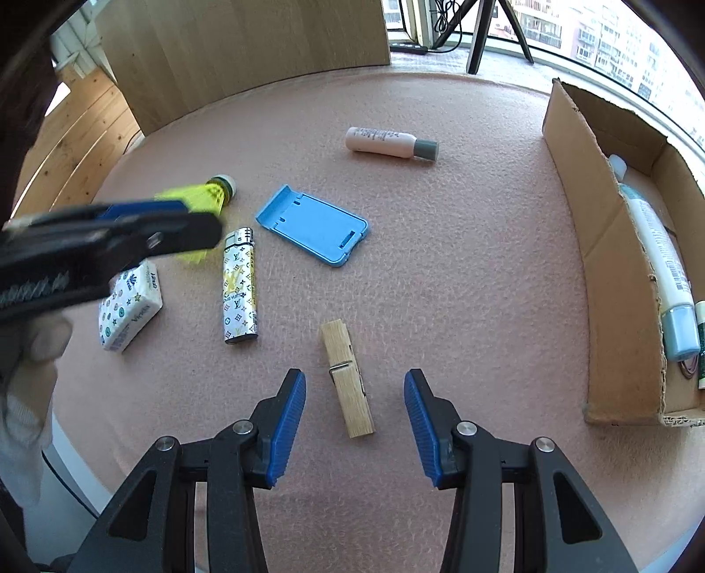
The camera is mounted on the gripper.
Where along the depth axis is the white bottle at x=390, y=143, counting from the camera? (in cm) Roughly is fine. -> The camera is separated from the white bottle at x=390, y=143 by 17 centimeters.
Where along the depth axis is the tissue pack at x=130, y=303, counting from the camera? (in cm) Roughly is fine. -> The camera is separated from the tissue pack at x=130, y=303 by 16 centimeters.
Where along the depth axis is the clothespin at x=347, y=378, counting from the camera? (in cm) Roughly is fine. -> The camera is separated from the clothespin at x=347, y=378 by 13 centimeters.
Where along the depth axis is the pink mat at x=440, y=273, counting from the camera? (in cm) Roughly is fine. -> The camera is separated from the pink mat at x=440, y=273 by 15 centimeters.
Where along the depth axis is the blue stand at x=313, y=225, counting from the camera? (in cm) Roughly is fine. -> The camera is separated from the blue stand at x=313, y=225 by 17 centimeters.
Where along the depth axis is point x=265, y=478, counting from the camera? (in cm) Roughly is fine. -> The camera is separated from point x=265, y=478 by 6 centimeters.
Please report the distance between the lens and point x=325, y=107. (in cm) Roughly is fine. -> The range from the camera to point x=325, y=107 is 24 centimeters.
